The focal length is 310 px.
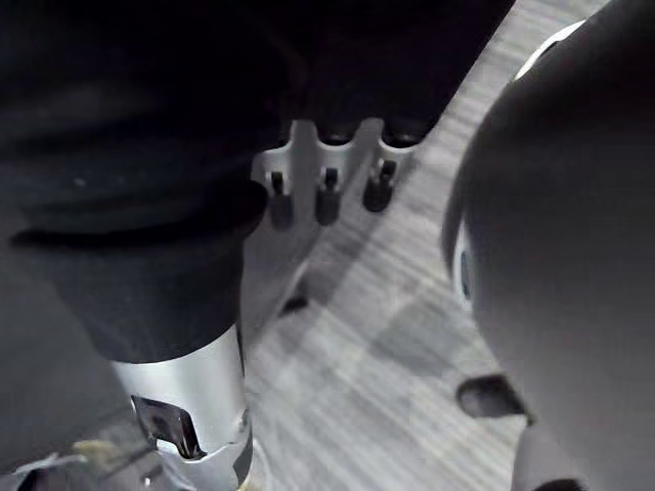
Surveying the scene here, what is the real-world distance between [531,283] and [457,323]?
0.451 meters

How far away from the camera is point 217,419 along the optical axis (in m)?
0.064

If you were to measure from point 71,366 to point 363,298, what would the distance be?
1.609ft

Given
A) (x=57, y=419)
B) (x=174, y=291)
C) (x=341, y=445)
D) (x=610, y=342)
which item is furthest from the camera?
(x=341, y=445)

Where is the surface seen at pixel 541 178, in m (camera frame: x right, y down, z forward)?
(0.093, -0.033, 0.128)

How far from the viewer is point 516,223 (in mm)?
142

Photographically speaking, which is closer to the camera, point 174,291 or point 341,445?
point 174,291

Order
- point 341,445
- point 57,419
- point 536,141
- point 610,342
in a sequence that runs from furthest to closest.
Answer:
point 341,445 > point 57,419 > point 536,141 > point 610,342

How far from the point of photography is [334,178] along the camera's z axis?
16.2cm

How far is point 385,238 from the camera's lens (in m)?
0.583

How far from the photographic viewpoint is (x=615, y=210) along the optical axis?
95 mm

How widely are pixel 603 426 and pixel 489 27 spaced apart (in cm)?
13.2

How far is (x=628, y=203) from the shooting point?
0.091m

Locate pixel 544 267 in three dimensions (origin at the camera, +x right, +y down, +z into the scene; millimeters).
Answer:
(90, 4, 122)

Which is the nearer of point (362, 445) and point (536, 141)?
point (536, 141)

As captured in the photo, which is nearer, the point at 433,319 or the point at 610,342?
the point at 610,342

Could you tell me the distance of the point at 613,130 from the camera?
99 millimetres

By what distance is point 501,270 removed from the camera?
0.152m

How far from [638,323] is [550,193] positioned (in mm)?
56

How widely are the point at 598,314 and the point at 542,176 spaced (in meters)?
0.059

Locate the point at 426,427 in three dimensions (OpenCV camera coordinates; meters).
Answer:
(0.193, 0.302, 0.551)

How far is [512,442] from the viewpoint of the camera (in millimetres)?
508

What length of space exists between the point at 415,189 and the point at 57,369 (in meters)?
0.540
